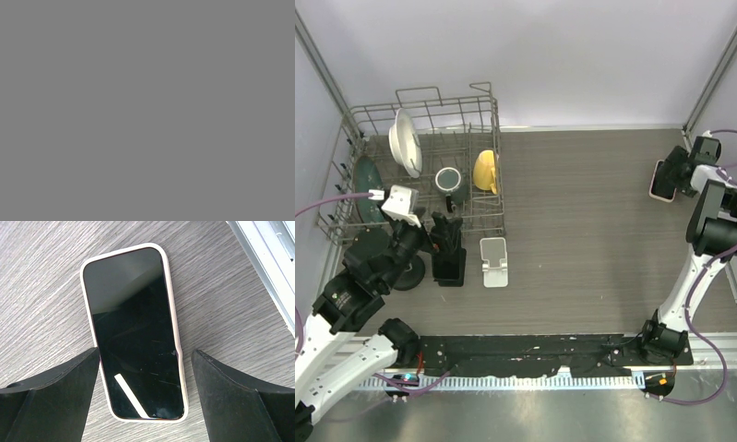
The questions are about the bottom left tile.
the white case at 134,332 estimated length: 15.3 centimetres
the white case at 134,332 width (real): 7.7 centimetres
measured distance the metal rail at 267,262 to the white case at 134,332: 11.2 centimetres
